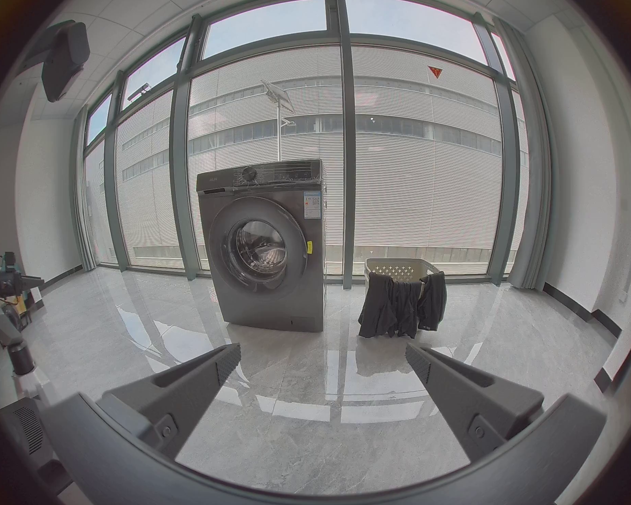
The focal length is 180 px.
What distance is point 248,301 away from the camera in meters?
0.859

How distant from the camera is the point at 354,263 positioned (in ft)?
4.735

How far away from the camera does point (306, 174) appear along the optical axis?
0.648 metres

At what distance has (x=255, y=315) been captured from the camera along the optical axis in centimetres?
88.4

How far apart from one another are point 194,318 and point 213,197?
790mm

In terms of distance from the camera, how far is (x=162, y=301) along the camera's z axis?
3.678 feet

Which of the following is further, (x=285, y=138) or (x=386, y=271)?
(x=285, y=138)

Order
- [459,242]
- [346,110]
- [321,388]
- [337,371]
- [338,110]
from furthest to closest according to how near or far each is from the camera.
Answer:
[459,242] > [338,110] > [346,110] > [337,371] > [321,388]

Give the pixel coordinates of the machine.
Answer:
(264, 243)

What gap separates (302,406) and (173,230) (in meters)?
1.934

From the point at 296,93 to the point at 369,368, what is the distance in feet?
5.925

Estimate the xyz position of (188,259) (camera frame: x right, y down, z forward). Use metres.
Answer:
(-1.199, 0.062, 1.465)

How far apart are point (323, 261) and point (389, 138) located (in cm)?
106.6

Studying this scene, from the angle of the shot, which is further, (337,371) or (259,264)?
(259,264)

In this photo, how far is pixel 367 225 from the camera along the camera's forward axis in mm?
1338

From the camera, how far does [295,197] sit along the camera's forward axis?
0.682 m

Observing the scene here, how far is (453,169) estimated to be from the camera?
1.111 m

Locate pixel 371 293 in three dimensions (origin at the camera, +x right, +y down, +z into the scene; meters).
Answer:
(0.252, 0.185, 0.764)
